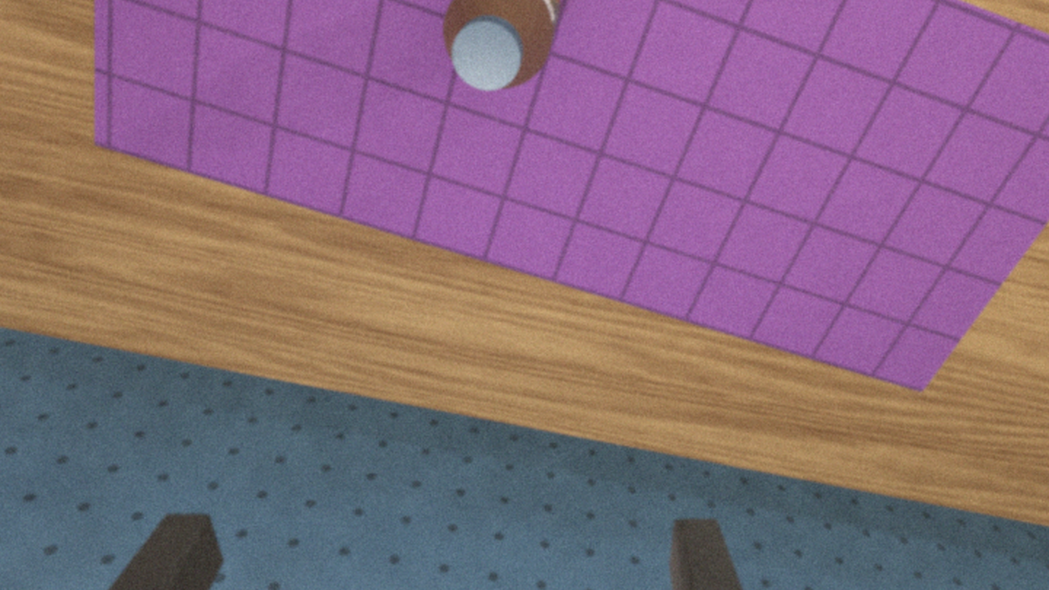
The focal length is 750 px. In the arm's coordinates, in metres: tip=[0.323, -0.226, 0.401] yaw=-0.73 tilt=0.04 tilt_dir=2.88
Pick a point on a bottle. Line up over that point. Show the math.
Bottle: at (503, 22)
Going straight down, the gripper lands at: (558, 36)
Error right in the image ≈ -0.019 m
Error up in the image ≈ 0.033 m
Image right, in the arm's axes = (cos(yaw), sin(yaw)) = (cos(-0.73), sin(-0.73)) = (0.745, -0.667)
Image up, in the arm's axes = (-sin(yaw), cos(yaw)) = (0.667, 0.745)
Move = error right × image right + error up × image up = -0.019 × (0.745, -0.667) + 0.033 × (0.667, 0.745) = (0.008, 0.037) m
New position = tip + move = (0.323, -0.226) + (0.008, 0.037) = (0.331, -0.189) m
Length of the move = √(0.008² + 0.037²) = 0.038 m
Lined up before the move (within 0.02 m)? 0.038 ≥ 0.02, so no
